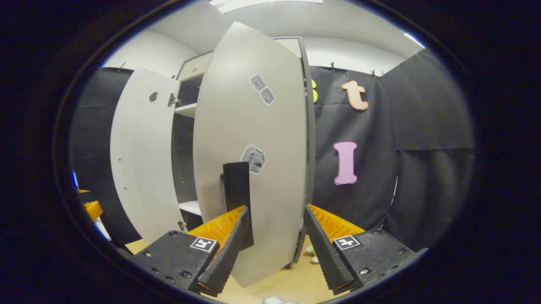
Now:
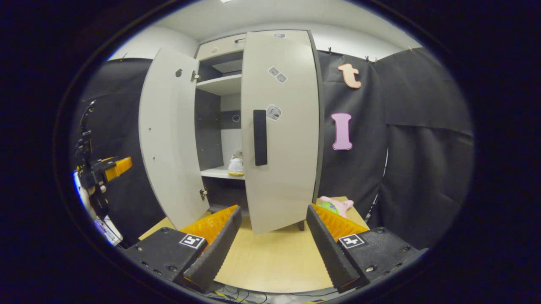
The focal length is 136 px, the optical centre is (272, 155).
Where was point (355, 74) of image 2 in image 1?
[361, 93]
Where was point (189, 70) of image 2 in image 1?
[166, 93]
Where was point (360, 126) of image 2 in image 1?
[367, 156]
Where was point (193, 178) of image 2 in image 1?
[171, 210]
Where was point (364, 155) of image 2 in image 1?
[371, 187]
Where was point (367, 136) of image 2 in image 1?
[374, 166]
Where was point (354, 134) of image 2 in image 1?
[360, 165]
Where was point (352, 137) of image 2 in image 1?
[357, 169]
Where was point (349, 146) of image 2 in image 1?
[353, 179]
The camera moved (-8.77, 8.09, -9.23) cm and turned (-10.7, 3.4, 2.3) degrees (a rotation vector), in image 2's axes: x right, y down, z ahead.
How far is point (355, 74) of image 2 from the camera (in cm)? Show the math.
In image 1: (361, 93)
Lens distortion: too large to triangulate
Depth by eye: about 74.6 cm
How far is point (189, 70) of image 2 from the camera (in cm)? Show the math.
In image 1: (166, 93)
Lens distortion: too large to triangulate
Depth by eye: about 35.1 cm
